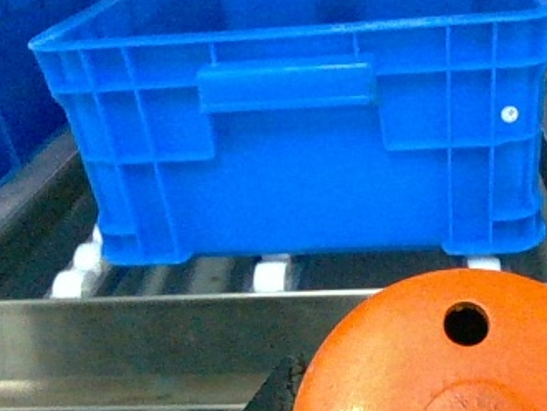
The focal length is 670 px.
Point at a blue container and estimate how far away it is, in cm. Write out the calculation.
Position in the image: (329, 90)
Edges: (60, 102), (542, 86)
Size in the image = √((542 − 60)² + (102 − 86)²) = 482 px
True size ≈ 30.1 cm
Distance from the camera = focal length × true size ÷ size in the image = 670 × 30.1 ÷ 482 = 41.8 cm
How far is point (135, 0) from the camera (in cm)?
53.9
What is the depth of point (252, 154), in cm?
42.7
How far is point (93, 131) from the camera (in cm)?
42.8
